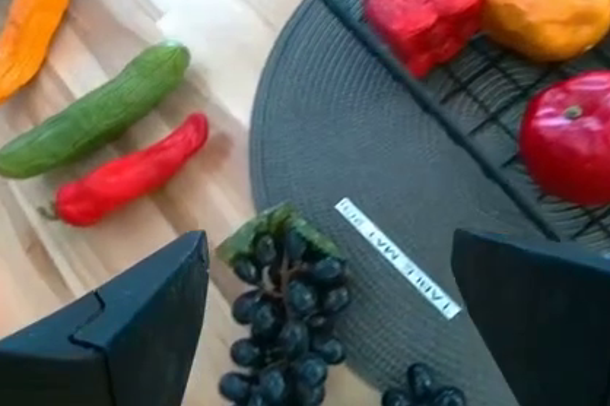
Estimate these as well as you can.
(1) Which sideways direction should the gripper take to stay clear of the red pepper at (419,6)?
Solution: left
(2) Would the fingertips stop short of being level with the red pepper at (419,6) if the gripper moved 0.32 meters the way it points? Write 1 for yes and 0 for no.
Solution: 0
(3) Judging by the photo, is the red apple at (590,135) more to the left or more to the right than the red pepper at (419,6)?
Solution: right
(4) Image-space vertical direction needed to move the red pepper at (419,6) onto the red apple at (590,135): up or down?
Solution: down
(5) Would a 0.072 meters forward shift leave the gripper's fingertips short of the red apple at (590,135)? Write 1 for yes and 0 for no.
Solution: 1
